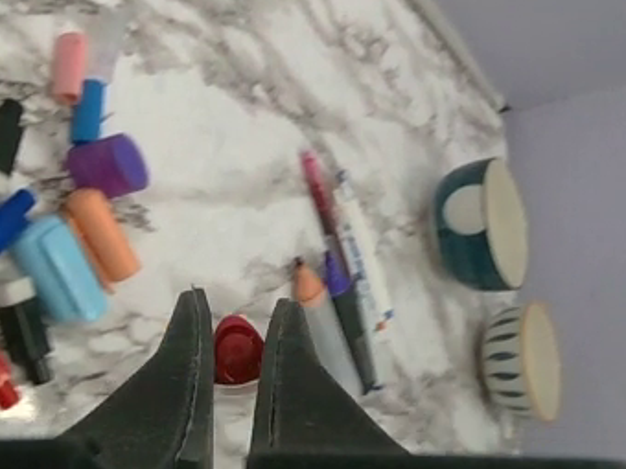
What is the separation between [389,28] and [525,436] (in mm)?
450

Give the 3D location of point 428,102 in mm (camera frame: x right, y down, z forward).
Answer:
(108, -125, 683)

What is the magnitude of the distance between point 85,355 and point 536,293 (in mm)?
660

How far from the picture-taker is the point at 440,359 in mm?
616

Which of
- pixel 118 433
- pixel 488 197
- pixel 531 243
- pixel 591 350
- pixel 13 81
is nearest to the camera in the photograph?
pixel 118 433

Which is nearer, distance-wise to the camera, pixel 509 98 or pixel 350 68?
pixel 350 68

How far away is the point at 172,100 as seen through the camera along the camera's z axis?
373 millimetres

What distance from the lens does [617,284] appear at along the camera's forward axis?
0.81m

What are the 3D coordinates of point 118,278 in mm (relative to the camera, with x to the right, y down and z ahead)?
(-82, 18, 300)

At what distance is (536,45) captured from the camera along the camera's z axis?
2.689ft

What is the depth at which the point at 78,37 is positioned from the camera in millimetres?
313

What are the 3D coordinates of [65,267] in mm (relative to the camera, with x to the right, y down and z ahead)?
(-97, 13, 277)

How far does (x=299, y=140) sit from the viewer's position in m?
0.47

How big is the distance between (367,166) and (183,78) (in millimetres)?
207

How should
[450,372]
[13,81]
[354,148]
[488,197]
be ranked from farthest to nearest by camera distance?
[450,372], [488,197], [354,148], [13,81]

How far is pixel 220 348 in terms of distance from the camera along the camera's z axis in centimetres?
11.7

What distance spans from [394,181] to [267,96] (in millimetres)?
175

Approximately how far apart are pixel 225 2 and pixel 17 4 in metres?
0.15

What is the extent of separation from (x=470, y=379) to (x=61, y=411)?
1.491ft

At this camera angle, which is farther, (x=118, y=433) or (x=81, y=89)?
(x=81, y=89)

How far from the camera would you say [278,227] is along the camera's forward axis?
0.44m

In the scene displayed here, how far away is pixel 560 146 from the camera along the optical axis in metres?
0.90

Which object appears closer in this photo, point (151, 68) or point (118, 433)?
point (118, 433)
